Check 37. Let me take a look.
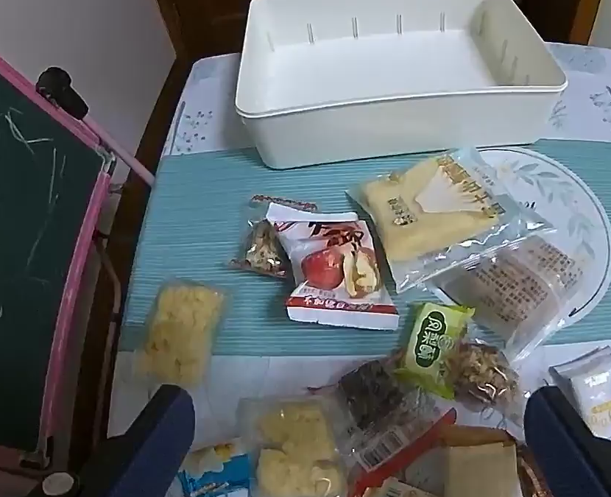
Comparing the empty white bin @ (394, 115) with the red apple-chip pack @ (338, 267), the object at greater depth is the empty white bin.
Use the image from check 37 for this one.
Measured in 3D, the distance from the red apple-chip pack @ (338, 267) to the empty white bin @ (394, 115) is 15.6 centimeters.
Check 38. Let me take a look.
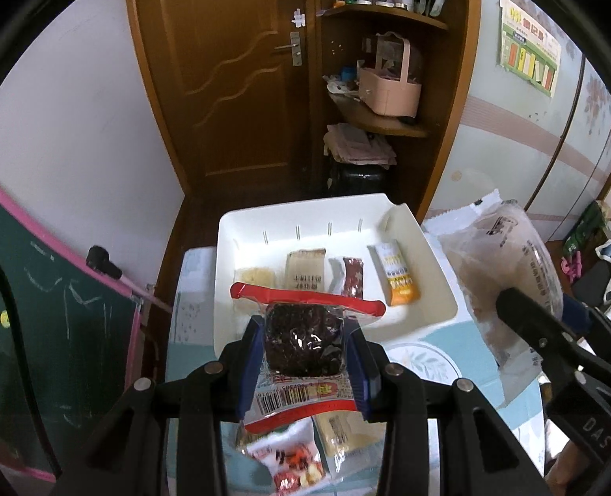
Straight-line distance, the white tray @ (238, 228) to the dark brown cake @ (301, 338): 32.0 centimeters.
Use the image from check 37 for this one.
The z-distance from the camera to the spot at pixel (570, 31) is 81.9 centimeters.
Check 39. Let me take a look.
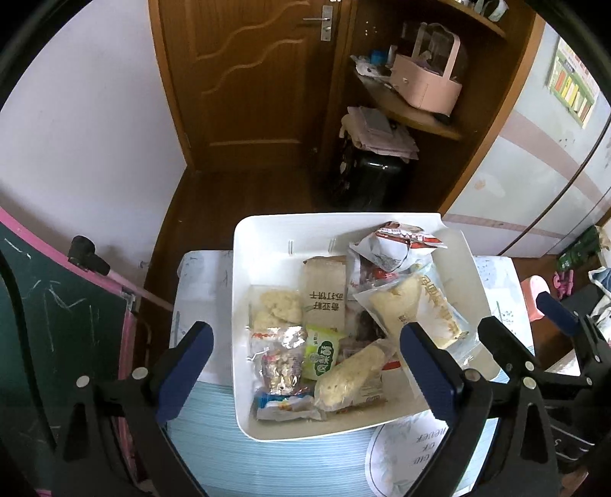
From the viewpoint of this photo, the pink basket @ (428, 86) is 49.2 centimeters away.
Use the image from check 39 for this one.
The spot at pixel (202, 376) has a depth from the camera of 25.6 centimeters.
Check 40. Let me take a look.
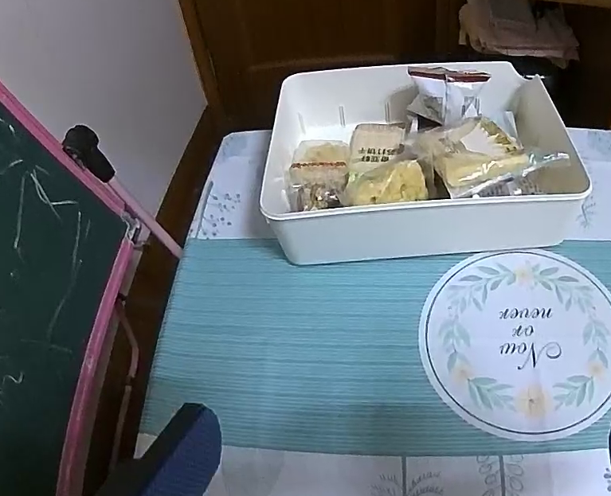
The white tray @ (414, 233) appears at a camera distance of 44.8 centimeters.
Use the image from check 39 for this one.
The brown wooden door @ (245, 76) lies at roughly 84.9 centimeters from the camera.
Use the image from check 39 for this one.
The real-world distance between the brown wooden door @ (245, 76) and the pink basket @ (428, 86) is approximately 82.9 centimeters.
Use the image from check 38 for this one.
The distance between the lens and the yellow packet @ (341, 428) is 23.2 centimeters.
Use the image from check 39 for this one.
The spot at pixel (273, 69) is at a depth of 82.4 centimeters.
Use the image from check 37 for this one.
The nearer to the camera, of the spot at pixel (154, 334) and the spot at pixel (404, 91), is the spot at pixel (154, 334).
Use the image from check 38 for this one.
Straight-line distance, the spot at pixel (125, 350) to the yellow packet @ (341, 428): 50.1 centimeters.
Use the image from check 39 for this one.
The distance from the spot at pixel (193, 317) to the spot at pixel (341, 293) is 20.7 centimeters.
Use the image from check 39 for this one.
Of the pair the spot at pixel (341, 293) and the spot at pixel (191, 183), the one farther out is the spot at pixel (191, 183).
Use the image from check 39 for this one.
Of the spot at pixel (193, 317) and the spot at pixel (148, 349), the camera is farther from the spot at pixel (148, 349).
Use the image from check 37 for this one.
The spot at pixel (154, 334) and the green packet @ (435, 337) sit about 22.3 centimeters from each other.
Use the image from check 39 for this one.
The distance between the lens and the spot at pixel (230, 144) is 120.8 centimeters.
